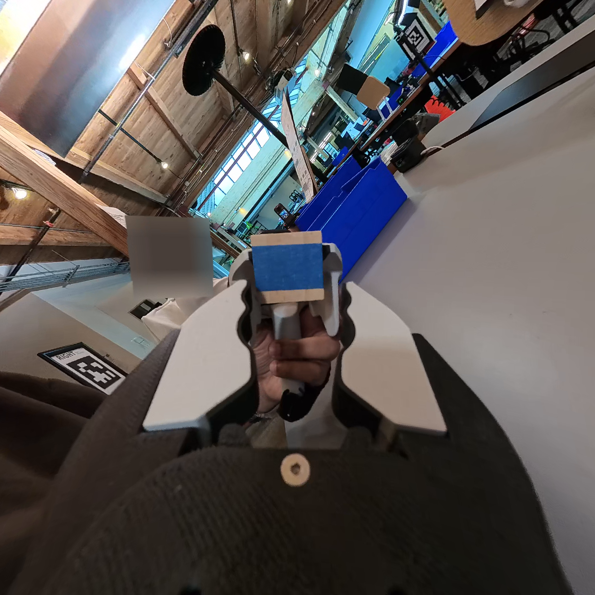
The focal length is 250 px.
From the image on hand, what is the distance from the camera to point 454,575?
0.039m

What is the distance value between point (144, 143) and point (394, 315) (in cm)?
542.8

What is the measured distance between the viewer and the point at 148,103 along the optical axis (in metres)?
3.626

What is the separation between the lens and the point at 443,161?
1.613 ft

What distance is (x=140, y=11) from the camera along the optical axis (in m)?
1.778

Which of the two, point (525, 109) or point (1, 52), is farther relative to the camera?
point (1, 52)

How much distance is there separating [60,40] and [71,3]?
0.246 meters

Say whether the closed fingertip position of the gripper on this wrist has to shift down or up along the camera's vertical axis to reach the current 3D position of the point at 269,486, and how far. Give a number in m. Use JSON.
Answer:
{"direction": "down", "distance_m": 0.043}

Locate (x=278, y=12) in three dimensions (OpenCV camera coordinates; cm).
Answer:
(-34.4, -521.7, 457.6)

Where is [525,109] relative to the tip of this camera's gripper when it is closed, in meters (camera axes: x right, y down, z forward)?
(0.331, -0.266, 0.217)

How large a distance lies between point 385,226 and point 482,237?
0.275 meters

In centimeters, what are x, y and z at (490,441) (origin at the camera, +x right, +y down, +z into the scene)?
(4.6, 3.5, 6.0)

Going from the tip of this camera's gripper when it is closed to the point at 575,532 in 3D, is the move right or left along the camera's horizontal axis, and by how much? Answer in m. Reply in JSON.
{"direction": "right", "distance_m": 0.114}

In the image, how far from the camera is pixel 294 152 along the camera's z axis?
1286 mm

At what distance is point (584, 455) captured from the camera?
113 mm

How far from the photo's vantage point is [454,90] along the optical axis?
7.447ft

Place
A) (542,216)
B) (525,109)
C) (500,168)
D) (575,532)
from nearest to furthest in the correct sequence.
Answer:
(575,532) → (542,216) → (500,168) → (525,109)

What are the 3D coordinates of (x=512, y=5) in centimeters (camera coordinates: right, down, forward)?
(17.8, -24.2, 20.7)

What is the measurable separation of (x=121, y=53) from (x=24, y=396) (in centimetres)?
262.2

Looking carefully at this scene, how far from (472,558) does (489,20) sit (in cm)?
38.6

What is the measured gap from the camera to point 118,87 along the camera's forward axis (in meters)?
3.041

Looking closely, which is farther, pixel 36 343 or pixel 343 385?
pixel 36 343

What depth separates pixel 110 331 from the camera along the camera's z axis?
3.778m

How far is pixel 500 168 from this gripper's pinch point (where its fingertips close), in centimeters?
34.9

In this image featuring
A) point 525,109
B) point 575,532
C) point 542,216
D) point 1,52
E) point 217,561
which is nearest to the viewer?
point 217,561

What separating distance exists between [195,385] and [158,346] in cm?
2.3

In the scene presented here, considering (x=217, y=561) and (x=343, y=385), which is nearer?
(x=217, y=561)
